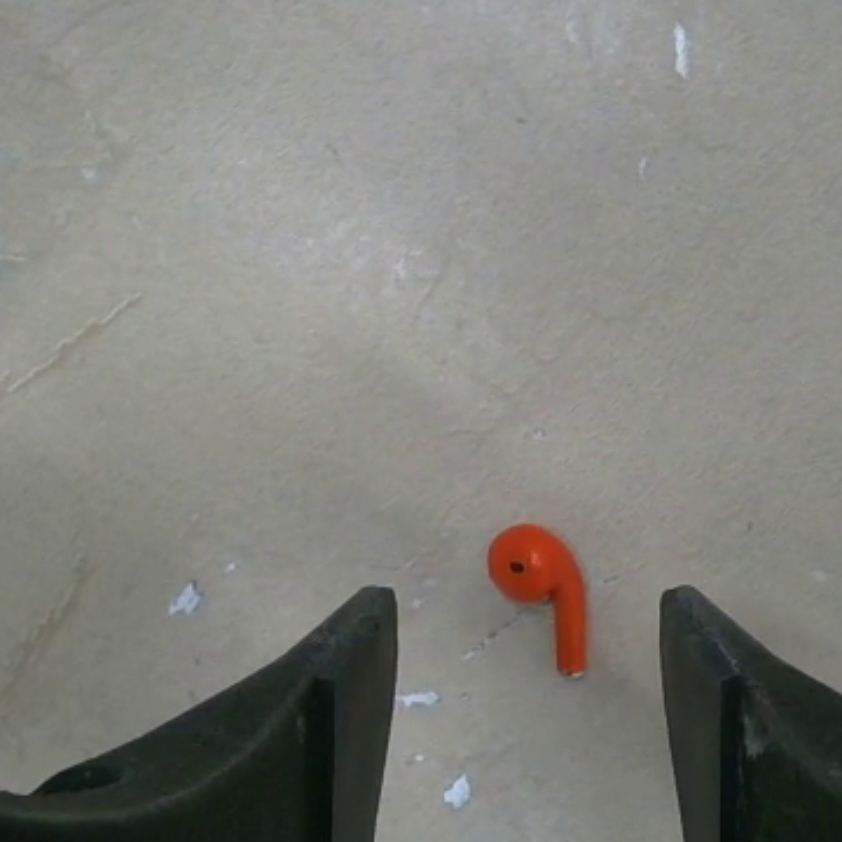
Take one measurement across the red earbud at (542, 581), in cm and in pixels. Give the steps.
Physical size ≈ 2.7 cm
Opposite edges: (505, 531), (585, 638)
Size in pixels = √((585 − 505)² + (638 − 531)²) = 134 px
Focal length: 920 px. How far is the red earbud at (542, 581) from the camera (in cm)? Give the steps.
Depth = focal length × physical size / size in pixels = 920 × 2.7 / 134 = 18.5 cm
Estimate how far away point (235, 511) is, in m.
0.19
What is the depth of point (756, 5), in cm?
17.5
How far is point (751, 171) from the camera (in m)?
0.18
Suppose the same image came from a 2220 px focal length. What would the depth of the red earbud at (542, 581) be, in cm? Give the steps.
Depth = focal length × physical size / size in pixels = 2220 × 2.7 / 134 = 44.7 cm
